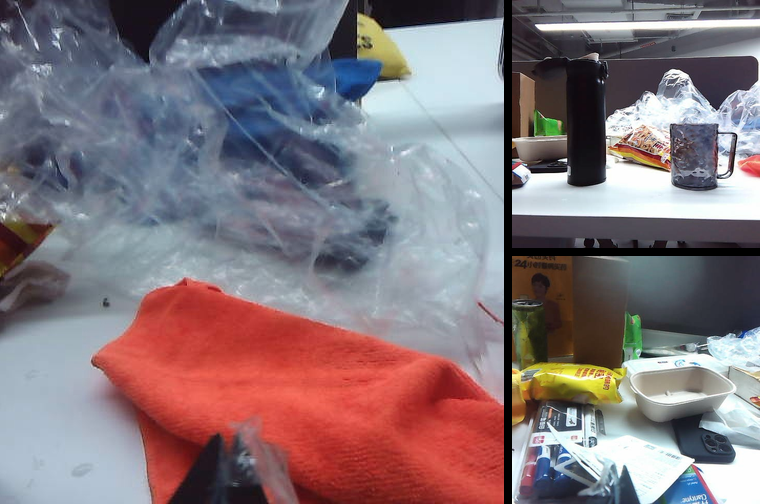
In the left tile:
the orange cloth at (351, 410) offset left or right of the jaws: 4.5cm to the right
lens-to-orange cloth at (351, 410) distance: 23.2cm
